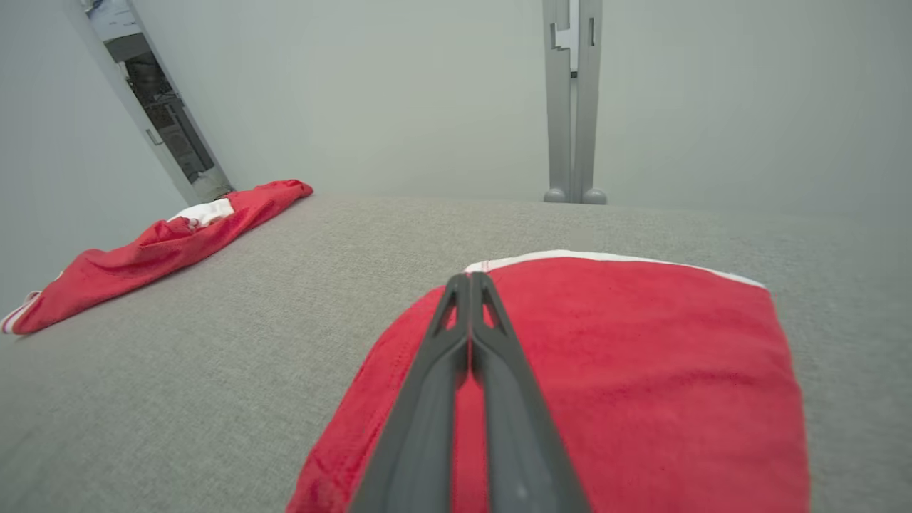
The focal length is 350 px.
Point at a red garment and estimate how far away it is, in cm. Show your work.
Location: (102, 275)
Endpoints: (145, 231), (163, 275)
Span in the image = sqrt((163 - 145)^2 + (275 - 231)^2) = 48 px
Physical span: about 4.7 cm
Distance = focal length * physical span / span in the image = 350 * 4.7 / 48 = 34.3 cm
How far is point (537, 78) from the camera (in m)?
0.556
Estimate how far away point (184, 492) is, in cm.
17.4
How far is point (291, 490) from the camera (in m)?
0.165
